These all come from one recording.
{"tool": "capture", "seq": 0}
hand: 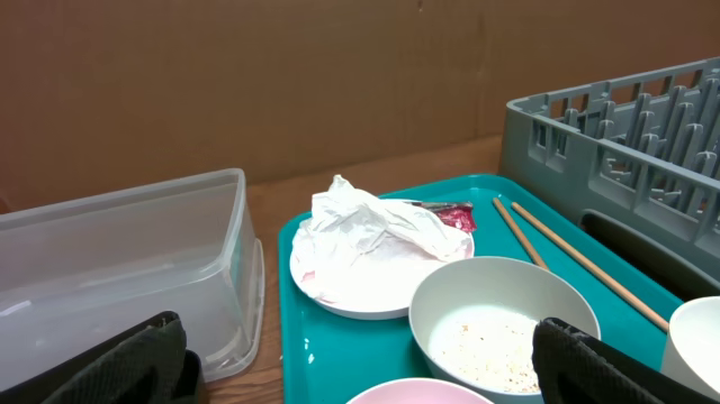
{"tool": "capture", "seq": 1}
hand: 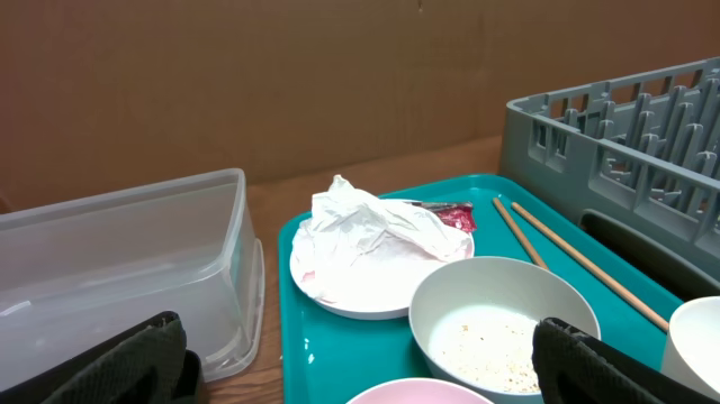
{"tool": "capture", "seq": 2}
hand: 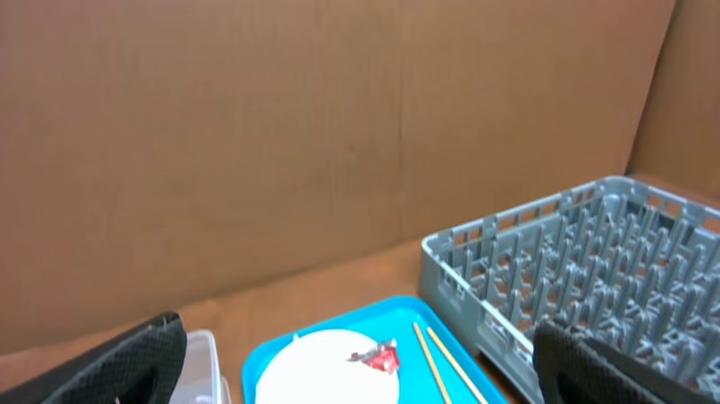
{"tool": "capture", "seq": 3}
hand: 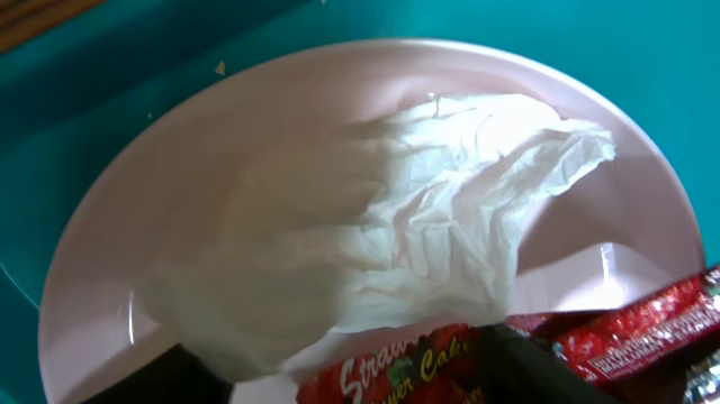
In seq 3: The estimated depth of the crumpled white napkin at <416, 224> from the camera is 0.09m.
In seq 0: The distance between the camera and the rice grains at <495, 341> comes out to 0.27m.
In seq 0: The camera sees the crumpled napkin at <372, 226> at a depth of 0.34m.
